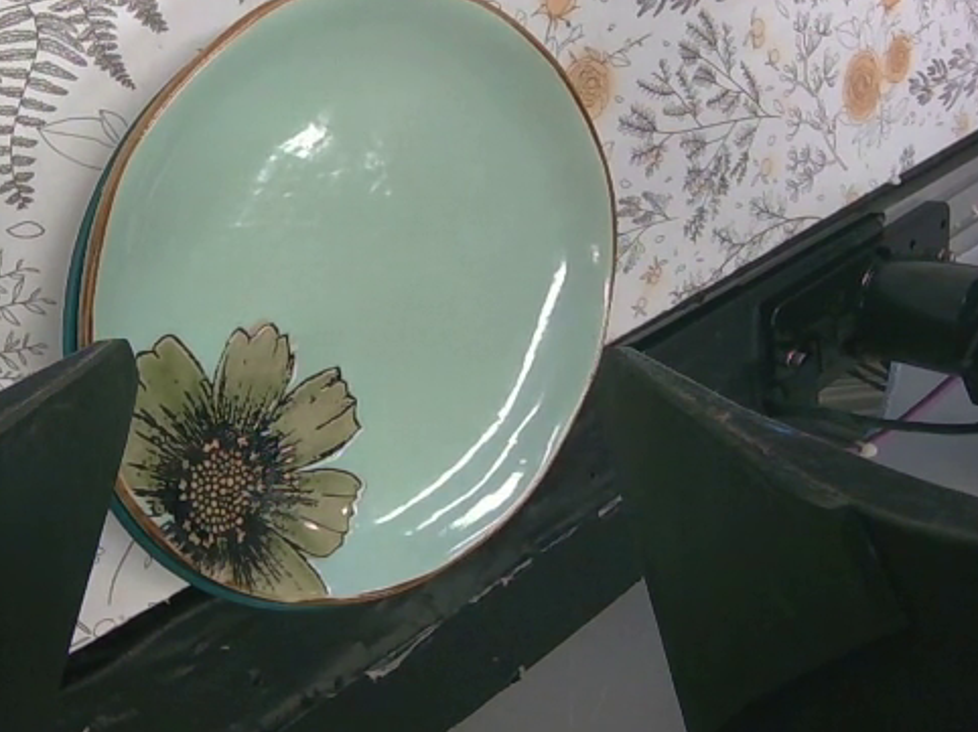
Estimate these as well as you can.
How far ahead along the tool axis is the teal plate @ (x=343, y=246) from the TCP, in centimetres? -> 9.0
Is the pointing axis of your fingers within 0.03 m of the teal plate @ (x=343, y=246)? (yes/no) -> No
